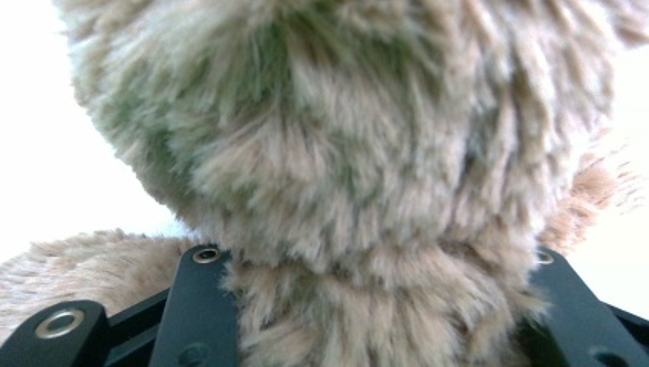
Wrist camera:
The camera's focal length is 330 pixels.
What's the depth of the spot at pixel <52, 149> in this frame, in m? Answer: 0.145 meters
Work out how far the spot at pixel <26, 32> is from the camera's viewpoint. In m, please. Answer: 0.157 meters
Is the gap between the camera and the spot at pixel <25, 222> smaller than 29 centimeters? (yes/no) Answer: yes
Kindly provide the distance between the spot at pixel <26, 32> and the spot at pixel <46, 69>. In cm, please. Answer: 2.2 centimeters
